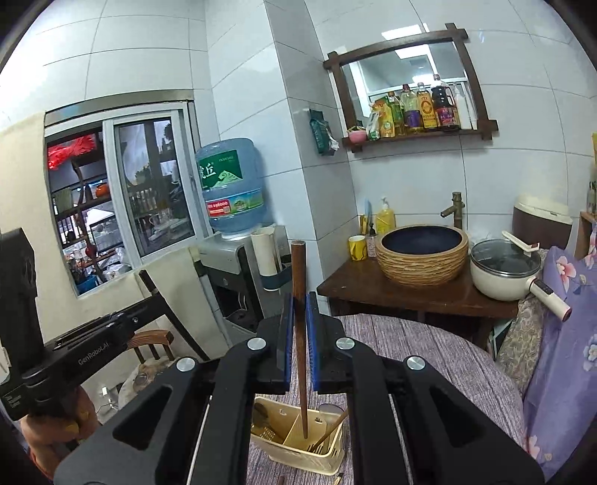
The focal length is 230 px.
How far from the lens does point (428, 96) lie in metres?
0.70

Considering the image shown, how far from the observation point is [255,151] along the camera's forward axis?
3.138 ft

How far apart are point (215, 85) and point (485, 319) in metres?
1.60

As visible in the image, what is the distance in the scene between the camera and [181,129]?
93.0 cm

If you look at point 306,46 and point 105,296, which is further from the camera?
point 306,46

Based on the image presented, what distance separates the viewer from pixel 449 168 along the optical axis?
830 millimetres

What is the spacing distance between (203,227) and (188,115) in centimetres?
59.1

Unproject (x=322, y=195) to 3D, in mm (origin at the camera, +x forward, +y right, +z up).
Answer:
(956, 100, 191)

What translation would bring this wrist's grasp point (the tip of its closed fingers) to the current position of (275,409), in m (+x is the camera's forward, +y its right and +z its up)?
(0.157, -0.039, -0.227)

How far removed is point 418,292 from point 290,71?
3.282ft

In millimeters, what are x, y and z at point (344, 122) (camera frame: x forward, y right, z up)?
(1045, 228, 600)

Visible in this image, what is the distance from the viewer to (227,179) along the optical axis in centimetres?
82.1

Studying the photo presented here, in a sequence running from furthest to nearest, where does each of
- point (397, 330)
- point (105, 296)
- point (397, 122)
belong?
point (397, 122)
point (105, 296)
point (397, 330)

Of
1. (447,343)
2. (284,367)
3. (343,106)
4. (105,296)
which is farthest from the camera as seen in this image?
(343,106)

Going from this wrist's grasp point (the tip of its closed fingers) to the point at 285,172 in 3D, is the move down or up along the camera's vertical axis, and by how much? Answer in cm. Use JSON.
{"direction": "up", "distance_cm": 31.5}

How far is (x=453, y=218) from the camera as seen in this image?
0.88 m

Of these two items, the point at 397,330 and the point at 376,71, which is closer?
the point at 397,330

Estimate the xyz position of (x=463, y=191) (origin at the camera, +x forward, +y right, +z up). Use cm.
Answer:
(81.8, 73.4, 22.0)

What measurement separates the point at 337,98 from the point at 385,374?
1243 millimetres

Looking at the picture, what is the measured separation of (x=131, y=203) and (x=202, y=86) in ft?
2.37

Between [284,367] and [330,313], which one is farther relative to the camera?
[330,313]

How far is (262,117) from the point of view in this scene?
868mm

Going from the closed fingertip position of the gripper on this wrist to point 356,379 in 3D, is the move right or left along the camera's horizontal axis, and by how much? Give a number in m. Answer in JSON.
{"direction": "right", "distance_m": 0.017}

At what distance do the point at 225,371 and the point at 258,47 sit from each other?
3.710 ft

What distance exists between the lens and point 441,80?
0.66 m

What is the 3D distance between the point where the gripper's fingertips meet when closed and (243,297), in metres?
0.87

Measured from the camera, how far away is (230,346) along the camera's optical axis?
115.9 centimetres
